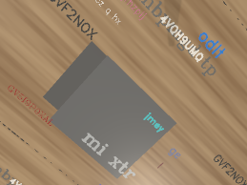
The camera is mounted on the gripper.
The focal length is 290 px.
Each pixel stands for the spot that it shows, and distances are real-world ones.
How far is the point at (144, 111) away from the point at (164, 143)? No need to be exact. Say it as you would aloud.
Answer: three centimetres
How much distance lies between the point at (147, 177) and the point at (196, 182), point to point? No need to be exact. Say it as you would aloud.
Answer: four centimetres
depth of the point at (23, 6)
No need to be exact. Say it as you would aloud.
Answer: eighteen centimetres
From this vantage point, how far off is the point at (144, 111)? No need to be exact. Say it as you would aloud.
Answer: twenty centimetres
Need depth of the point at (147, 177) from the camera. No need to be exact. Say it as you would aloud.
Answer: twenty-one centimetres
How far is the point at (196, 182) from where the picture was taken? No need to be exact. Say it as you would aloud.
Answer: twenty-one centimetres
i need the depth for the point at (164, 143)
No need to be exact. Say it as you would aloud.
Answer: twenty centimetres
